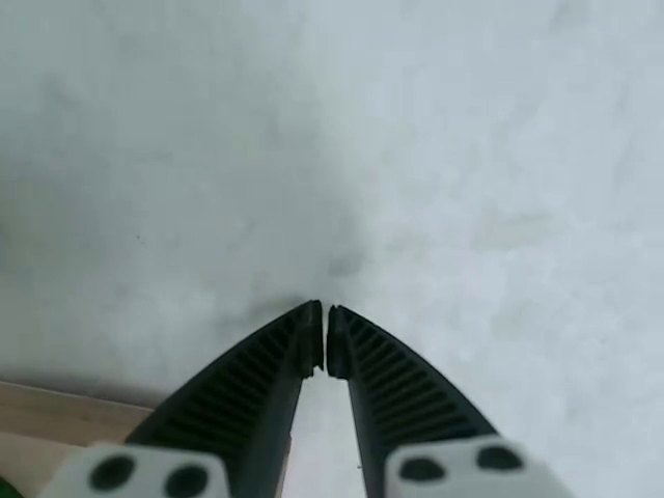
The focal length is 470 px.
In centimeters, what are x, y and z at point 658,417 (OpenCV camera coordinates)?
(10.1, 5.4, 14.3)

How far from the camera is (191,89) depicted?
0.128 metres

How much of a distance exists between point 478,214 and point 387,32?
0.176 feet

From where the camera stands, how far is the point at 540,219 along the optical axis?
0.129 metres

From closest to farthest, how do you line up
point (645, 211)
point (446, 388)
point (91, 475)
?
point (91, 475), point (446, 388), point (645, 211)

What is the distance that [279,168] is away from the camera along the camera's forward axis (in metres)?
0.132

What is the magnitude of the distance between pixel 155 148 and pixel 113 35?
0.030 m

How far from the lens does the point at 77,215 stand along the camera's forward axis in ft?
0.448

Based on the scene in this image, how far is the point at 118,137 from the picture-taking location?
131 mm

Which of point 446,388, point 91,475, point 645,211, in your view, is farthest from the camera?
point 645,211

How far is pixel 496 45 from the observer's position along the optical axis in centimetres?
11.7

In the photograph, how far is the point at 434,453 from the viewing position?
0.074m

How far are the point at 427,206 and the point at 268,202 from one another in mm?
45

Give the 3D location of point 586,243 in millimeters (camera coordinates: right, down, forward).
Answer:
(72, 0, 130)

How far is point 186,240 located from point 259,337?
4.4 cm

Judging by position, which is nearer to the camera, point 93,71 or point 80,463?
point 80,463

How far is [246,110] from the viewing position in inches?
5.06

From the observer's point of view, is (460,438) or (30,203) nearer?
(460,438)

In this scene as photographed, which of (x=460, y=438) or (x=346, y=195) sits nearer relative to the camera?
(x=460, y=438)

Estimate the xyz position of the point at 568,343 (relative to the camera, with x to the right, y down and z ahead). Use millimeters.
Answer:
(71, 30, 139)

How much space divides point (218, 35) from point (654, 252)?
5.17 inches

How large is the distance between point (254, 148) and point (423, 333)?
7.3cm

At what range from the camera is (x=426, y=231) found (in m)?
0.132
